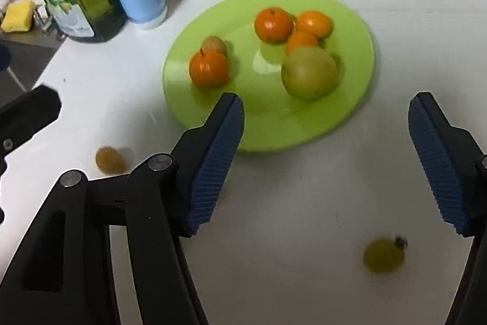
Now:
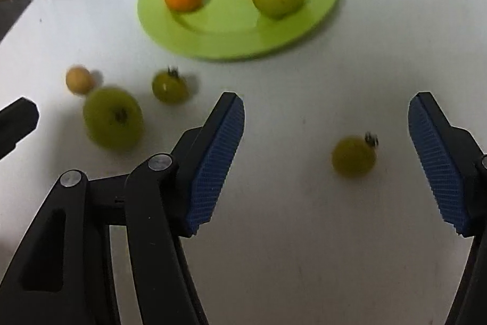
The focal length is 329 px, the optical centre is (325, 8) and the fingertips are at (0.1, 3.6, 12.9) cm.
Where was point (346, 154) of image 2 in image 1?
[377, 256]
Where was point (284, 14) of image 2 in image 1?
[316, 98]
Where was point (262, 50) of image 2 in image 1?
[295, 143]
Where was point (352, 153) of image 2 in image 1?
[382, 255]
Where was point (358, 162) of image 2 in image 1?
[387, 262]
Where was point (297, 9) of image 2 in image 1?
[330, 91]
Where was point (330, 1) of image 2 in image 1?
[363, 82]
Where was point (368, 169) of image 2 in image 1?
[396, 266]
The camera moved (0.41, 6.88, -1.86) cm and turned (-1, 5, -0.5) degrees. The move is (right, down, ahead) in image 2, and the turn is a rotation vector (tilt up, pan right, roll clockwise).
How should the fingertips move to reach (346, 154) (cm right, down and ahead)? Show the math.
Match in image 1: (377, 256)
Lens distortion: too large to triangulate
Depth ≈ 19.4 cm
Right of the camera ≈ 1.3 cm
Down from the camera ≈ 9.3 cm
From the fingertips = (right, down, depth) − fingertips = (1.3, 9.3, 19.4) − (0.1, 3.6, 12.9) = (1.2, 5.7, 6.5) cm
Between the fingers? no
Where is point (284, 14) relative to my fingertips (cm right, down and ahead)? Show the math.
Match in image 1: (316, 98)
Lens distortion: small
Without the rotation = (316, 98) rotated by (1, -5, 0.5) degrees = (286, 92)
Shift in y = 92 − 14 = 78 px
Pixels from centre = 92 − 8 = 84 px
Depth = (focal length × move down − pixels from centre × move ahead) ÷ shift = (329 × 6.88 − 84 × (-1.86)) ÷ 78 = (2263.52 − (-156.24)) ÷ 78 = 2419.76 ÷ 78 = 31.0 cm
Right of the camera = (x − centre x) × depth ÷ focal length = (284 − 325) × 31.0 ÷ 329 = -3.9 cm
Down from the camera = (y − centre y) × depth ÷ focal length = (14 − 8) × 31.0 ÷ 329 = 0.6 cm
From the fingertips = (right, down, depth) − fingertips = (-3.9, 0.6, 31.0) − (0.1, 3.6, 12.9) = (-4.0, -3.0, 18.1) cm
Between the fingers? no
